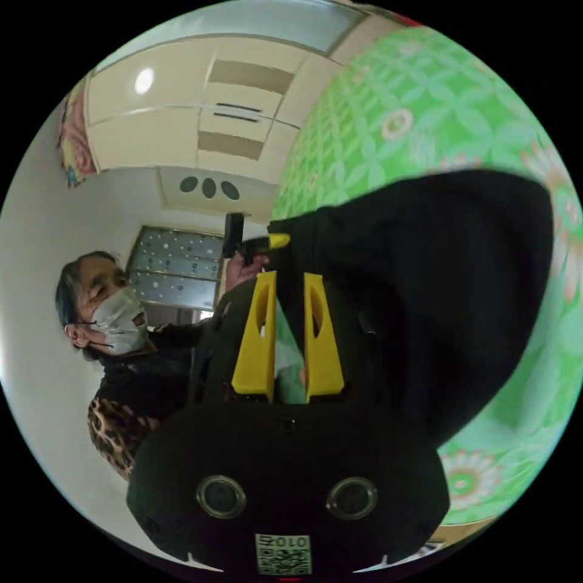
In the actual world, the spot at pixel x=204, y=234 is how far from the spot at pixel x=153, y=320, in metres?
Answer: The distance separating the spot at pixel x=204, y=234 and the spot at pixel x=153, y=320 is roughly 1.43 metres.
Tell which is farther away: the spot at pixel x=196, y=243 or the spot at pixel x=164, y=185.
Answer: Of the spot at pixel x=196, y=243 and the spot at pixel x=164, y=185, the one sitting further away is the spot at pixel x=196, y=243.
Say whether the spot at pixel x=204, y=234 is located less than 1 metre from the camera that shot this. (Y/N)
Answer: N.
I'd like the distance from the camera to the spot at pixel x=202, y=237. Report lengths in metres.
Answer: The spot at pixel x=202, y=237 appears at a camera distance of 2.25 metres.
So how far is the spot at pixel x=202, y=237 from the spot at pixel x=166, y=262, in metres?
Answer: The spot at pixel x=202, y=237 and the spot at pixel x=166, y=262 are 0.65 metres apart.
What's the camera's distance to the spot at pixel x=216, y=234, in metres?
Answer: Looking through the camera, the spot at pixel x=216, y=234 is about 2.33 metres away.
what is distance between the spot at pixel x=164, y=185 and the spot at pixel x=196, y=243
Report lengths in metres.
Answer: The real-world distance between the spot at pixel x=164, y=185 and the spot at pixel x=196, y=243 is approximately 0.96 metres.
